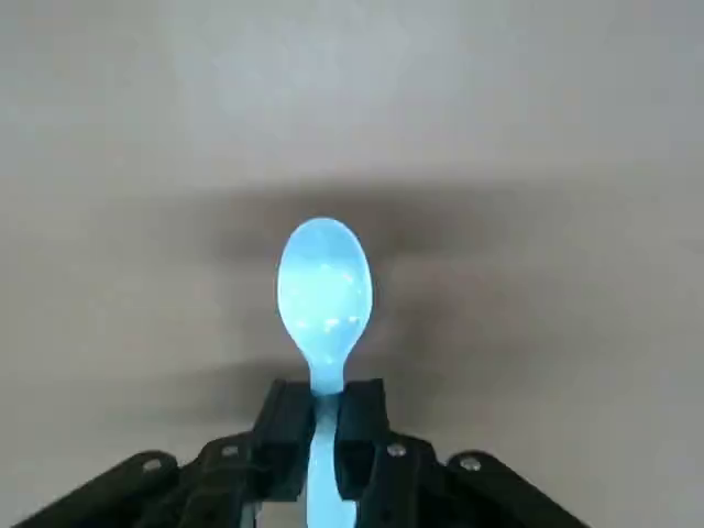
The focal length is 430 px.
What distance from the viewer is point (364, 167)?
16.5 centimetres

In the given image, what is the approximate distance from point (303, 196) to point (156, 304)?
0.080m

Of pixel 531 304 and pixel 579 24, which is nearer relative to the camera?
pixel 579 24

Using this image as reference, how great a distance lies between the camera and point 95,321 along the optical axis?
18.6cm

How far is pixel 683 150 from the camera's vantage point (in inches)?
6.34

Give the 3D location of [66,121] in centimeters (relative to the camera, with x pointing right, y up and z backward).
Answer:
(-11.1, 5.6, -16.2)

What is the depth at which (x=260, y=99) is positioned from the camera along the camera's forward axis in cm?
15.9

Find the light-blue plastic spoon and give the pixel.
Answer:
(325, 288)

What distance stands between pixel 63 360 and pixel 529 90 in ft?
0.746

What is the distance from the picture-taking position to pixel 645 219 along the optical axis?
16.9 centimetres

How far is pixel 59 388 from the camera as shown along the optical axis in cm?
19.6

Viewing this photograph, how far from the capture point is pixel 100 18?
0.497 feet

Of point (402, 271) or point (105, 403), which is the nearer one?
point (402, 271)

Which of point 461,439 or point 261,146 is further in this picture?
point 461,439

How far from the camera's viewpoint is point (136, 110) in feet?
0.526

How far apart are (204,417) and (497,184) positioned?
6.55 inches

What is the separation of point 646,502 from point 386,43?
0.242 m

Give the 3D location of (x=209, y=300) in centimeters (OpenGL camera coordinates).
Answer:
(-6.2, -1.4, -18.2)
